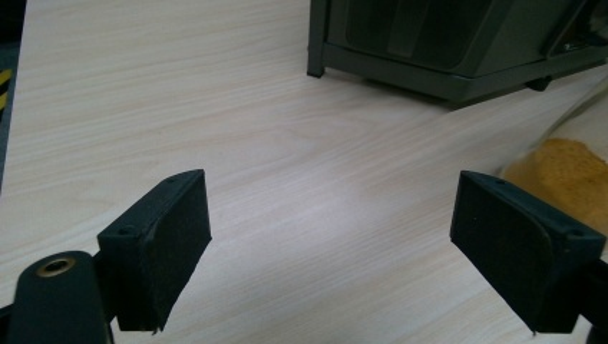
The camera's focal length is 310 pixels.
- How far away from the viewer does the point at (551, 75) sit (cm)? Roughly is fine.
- Its depth is about 30 cm.
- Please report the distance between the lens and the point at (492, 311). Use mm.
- Around 168 mm.
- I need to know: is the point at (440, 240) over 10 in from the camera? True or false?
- false
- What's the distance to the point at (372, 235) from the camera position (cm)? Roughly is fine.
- I'd estimate 19 cm.
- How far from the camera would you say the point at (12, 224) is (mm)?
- The depth is 181 mm.
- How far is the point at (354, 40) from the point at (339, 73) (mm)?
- Close to 43 mm.
